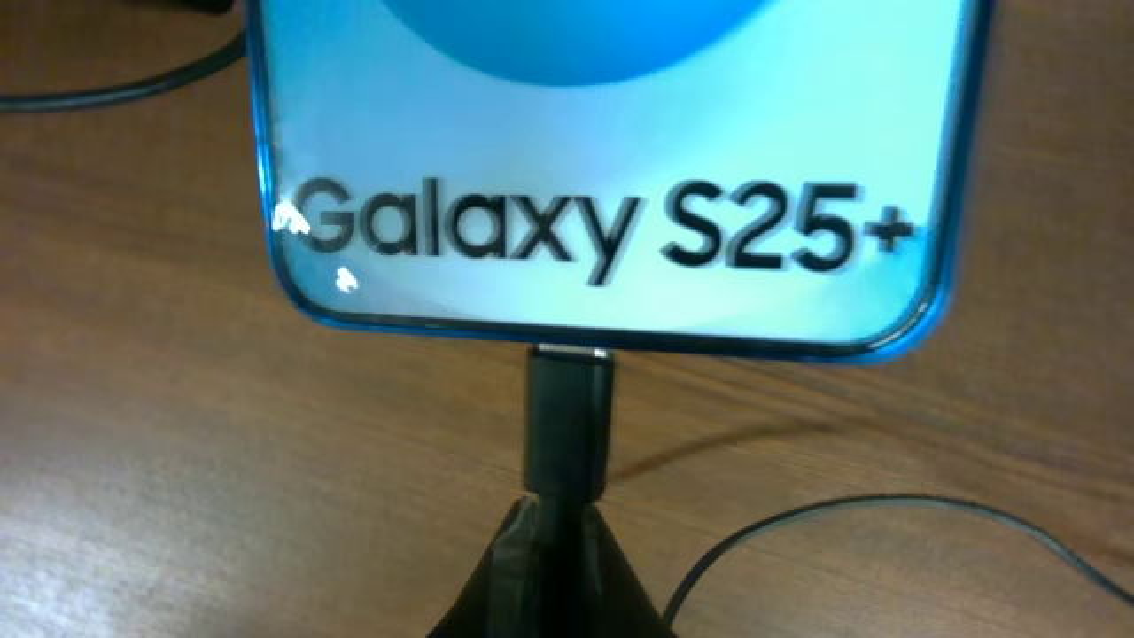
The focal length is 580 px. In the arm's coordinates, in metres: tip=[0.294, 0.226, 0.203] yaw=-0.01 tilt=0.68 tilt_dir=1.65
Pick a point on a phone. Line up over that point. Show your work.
Phone: at (656, 176)
Spot straight below the gripper: (593, 482)
Offset right in the picture ≈ 0.014 m
Offset up in the picture ≈ 0.039 m
Picture right, in the arm's axes = (cos(yaw), sin(yaw)) = (cos(-0.01), sin(-0.01)) = (1.000, -0.010)
Picture up, in the arm's axes = (-sin(yaw), cos(yaw)) = (0.010, 1.000)
Move = offset right × picture right + offset up × picture up = 0.014 × (1.000, -0.010) + 0.039 × (0.010, 1.000) = (0.014, 0.039) m
Target = tip + move = (0.294, 0.226) + (0.014, 0.039) = (0.308, 0.265) m
Length of the move = √(0.014² + 0.039²) = 0.041 m
Lined up before moving (within 0.02 m)? 0.041 ≥ 0.02, so no
